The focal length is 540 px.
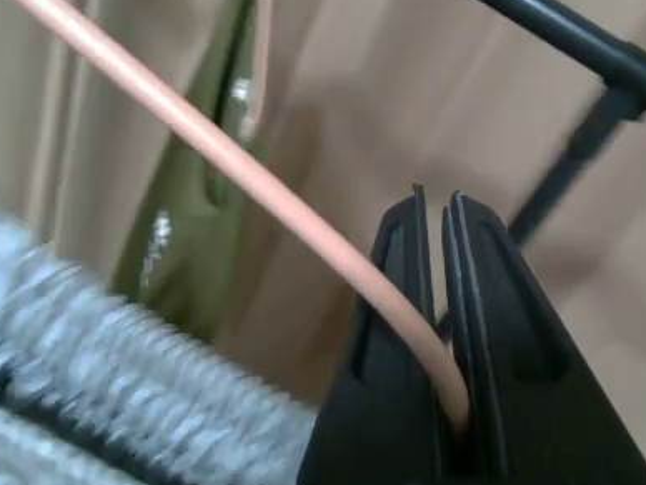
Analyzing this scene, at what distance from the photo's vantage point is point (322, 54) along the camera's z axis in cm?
53.7

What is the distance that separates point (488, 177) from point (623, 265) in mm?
170

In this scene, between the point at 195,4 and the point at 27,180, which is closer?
the point at 195,4

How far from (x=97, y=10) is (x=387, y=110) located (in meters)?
0.329

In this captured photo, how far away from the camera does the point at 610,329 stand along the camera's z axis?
577mm

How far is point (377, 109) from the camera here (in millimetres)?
548

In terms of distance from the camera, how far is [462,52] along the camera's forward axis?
0.485 meters

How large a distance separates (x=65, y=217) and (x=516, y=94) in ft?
2.123

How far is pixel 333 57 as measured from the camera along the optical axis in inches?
21.07

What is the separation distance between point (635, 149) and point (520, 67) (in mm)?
129

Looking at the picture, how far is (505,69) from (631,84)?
8.65 inches

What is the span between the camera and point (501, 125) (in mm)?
502

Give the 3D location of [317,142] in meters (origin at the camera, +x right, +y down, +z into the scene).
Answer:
(-0.004, -0.108, 0.594)

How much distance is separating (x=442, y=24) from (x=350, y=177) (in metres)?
0.193

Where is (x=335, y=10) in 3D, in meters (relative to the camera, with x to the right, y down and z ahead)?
(0.013, -0.216, 0.509)

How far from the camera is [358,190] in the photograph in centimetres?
61.2

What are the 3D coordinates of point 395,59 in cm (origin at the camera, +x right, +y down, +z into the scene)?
(7.0, -17.5, 51.3)

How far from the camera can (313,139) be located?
1.949 ft

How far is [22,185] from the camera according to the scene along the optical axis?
79.2 cm

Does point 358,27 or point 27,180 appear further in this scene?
point 27,180
